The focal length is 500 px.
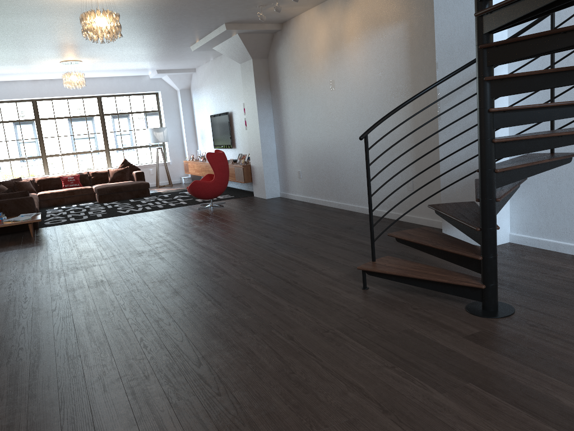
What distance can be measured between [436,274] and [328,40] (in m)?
4.67

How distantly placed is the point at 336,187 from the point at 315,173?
2.11ft

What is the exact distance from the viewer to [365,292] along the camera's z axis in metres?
3.82

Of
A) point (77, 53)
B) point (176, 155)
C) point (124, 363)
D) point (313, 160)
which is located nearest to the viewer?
point (124, 363)

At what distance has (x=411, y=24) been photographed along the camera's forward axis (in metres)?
5.59

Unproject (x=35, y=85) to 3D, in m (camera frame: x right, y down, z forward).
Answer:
(-6.20, -3.20, 12.26)

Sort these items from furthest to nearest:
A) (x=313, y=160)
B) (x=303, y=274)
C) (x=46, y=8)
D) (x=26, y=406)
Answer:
(x=313, y=160) > (x=46, y=8) > (x=303, y=274) > (x=26, y=406)

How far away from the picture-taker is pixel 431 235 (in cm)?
389

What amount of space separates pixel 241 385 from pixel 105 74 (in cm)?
1160

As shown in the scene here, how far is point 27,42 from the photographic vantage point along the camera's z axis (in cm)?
791

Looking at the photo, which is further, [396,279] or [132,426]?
[396,279]

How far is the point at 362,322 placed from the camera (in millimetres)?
3268

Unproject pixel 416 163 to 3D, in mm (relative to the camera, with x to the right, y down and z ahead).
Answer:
(1535, -620, 5880)

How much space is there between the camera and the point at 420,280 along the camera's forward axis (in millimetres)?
3558

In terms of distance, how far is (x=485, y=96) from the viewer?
300 cm

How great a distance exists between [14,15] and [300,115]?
13.9 feet

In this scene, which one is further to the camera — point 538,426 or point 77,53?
point 77,53

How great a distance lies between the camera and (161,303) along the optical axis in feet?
13.1

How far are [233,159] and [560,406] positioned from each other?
9.84m

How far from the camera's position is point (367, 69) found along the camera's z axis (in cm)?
643

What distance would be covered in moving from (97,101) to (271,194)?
263 inches

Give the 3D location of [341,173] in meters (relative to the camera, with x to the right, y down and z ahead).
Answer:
(0.81, -0.62, 7.40)

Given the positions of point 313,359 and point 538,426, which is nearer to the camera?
point 538,426
